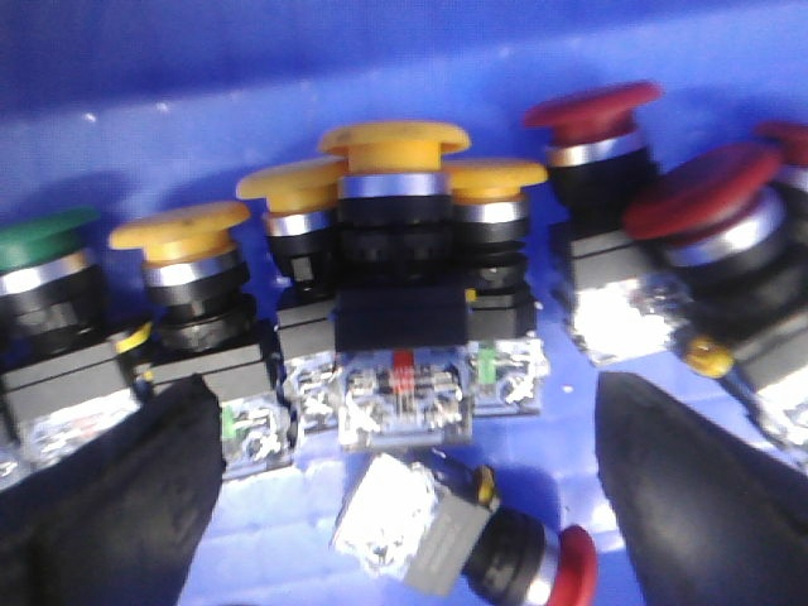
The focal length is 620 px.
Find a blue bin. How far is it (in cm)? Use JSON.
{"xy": [139, 106], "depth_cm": 19.6}
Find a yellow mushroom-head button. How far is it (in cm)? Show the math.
Location: (402, 145)
Edges: (320, 149), (468, 144)
Span in the image = √((468 − 320)² + (149 − 144)²) = 148 px
Physical span ≈ 3.7 cm
Depth = focal length × physical span / span in the image = 620 × 3.7 / 148 = 15.5 cm
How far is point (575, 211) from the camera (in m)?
0.181
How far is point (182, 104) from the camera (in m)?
0.196
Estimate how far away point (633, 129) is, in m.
0.171
